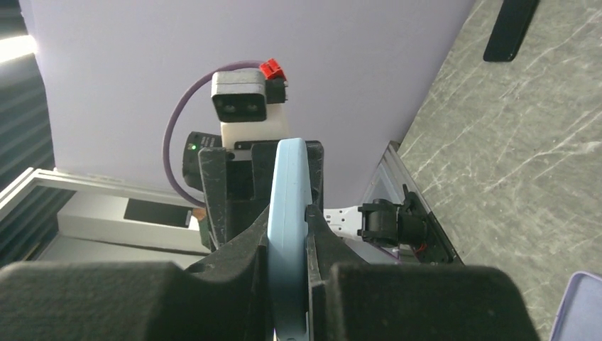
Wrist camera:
camera-to-spot at (583, 240) distance: 366 mm
spatial distance the spot at (26, 94) to the spot at (583, 240): 3343 mm
the spot at (107, 21) z-depth: 637 mm
the spot at (343, 124) depth (from camera): 824 mm
